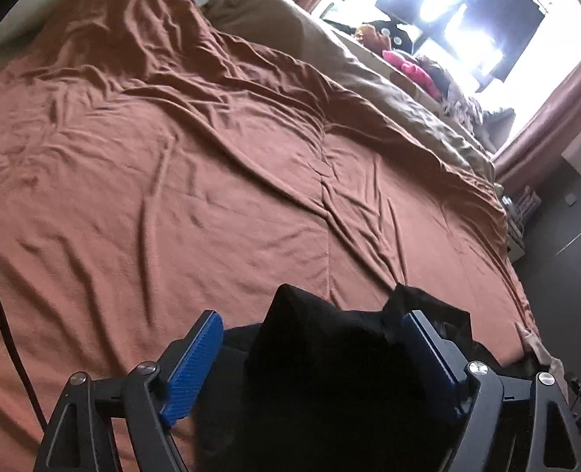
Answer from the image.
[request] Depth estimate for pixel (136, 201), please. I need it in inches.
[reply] 9.3
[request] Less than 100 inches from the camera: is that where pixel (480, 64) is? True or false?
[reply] true
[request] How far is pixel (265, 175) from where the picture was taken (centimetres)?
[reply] 36.1
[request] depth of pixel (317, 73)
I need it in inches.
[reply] 24.6
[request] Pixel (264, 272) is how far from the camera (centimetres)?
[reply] 26.4
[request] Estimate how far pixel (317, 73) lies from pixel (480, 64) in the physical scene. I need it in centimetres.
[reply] 180.3
